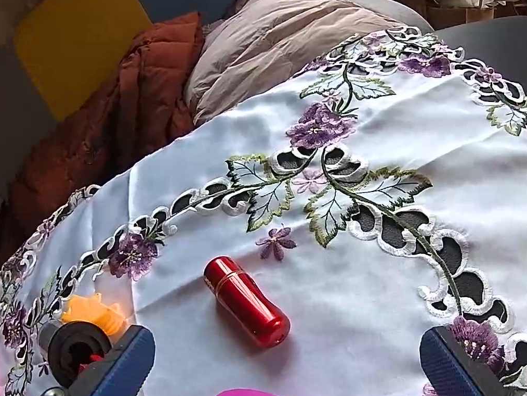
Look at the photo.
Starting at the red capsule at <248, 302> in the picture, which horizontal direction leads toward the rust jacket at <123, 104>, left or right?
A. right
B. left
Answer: B
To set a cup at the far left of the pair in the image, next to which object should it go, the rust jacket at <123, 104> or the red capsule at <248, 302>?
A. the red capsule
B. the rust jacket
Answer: B
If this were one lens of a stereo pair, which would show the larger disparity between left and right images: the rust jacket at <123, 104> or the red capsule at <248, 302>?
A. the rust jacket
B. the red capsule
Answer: B
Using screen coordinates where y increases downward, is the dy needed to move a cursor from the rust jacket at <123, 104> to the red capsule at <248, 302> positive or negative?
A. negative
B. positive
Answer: B
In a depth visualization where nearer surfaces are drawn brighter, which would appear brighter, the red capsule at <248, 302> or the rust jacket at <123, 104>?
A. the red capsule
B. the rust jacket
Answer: A
